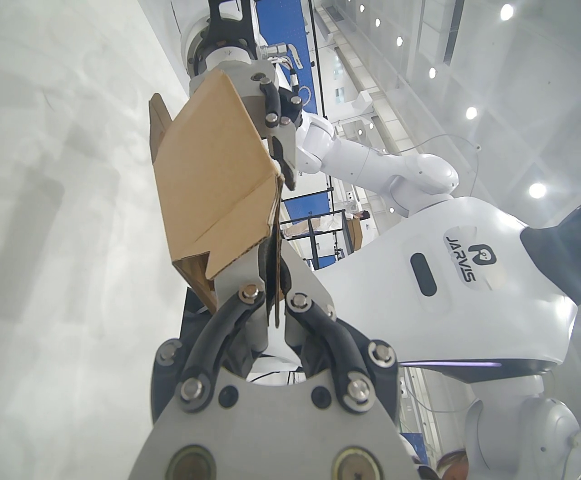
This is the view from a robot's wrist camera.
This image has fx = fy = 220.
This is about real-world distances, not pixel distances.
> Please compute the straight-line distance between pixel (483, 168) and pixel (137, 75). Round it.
Approximately 188 inches.
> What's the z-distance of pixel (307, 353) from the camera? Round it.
Depth: 3 inches.
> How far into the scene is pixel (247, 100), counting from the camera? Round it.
It's about 6 inches away.
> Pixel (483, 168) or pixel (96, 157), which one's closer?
Pixel (96, 157) is closer.
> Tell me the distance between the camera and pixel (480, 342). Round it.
Its depth is about 11 inches.
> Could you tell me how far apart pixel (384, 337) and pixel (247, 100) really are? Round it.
It's about 15 inches.
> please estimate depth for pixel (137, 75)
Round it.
It's 14 inches away.
